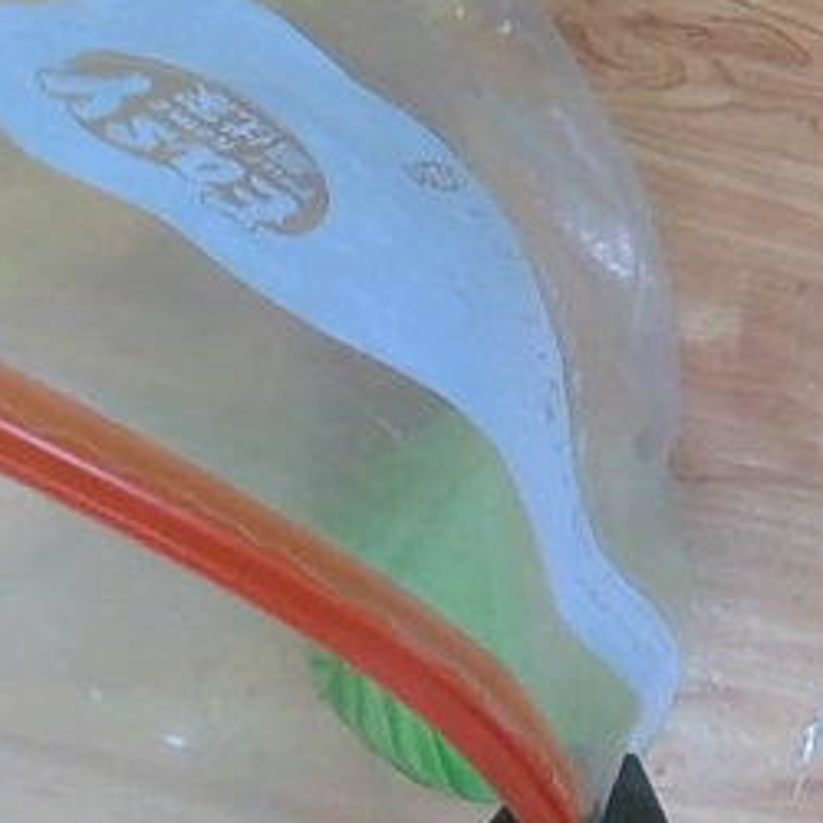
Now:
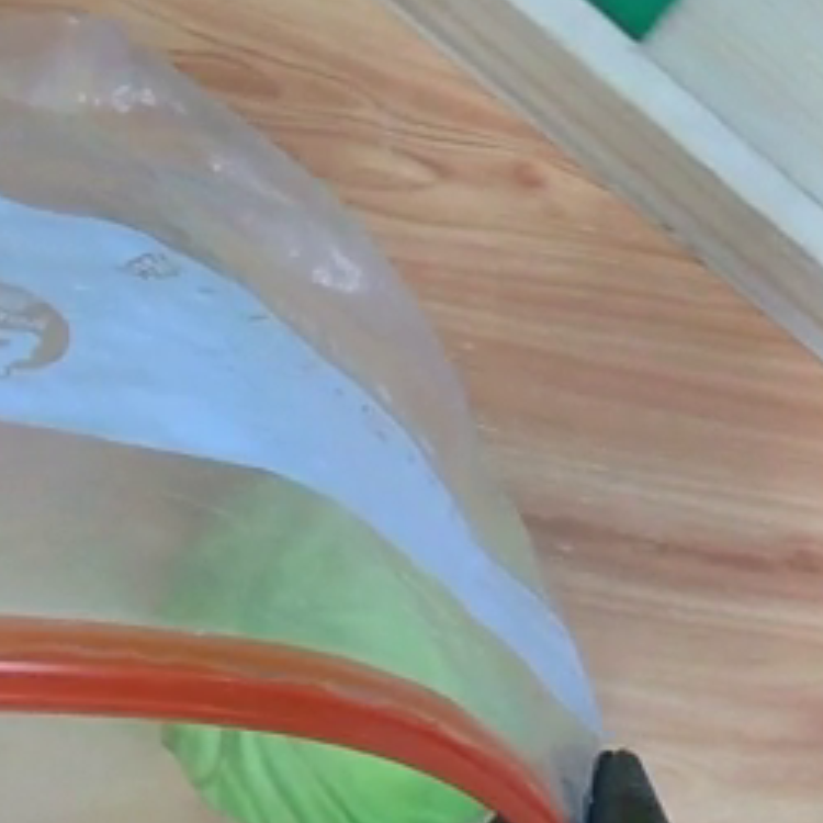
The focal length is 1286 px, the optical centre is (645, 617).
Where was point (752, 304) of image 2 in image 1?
out of view
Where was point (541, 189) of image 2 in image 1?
out of view
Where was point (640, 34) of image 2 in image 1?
out of view
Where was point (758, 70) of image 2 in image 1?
out of view
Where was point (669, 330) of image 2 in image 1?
out of view
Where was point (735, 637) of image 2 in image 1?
out of view
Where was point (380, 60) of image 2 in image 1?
out of view
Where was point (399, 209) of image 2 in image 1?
out of view
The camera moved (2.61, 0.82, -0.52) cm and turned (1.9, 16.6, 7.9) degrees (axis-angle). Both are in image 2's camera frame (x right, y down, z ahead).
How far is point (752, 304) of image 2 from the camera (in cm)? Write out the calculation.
Same point in image 1: out of view, so can't triangulate
Depth ≈ 44.3 cm
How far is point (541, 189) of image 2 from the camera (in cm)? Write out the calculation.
Same point in image 1: out of view, so can't triangulate
Depth ≈ 41.2 cm
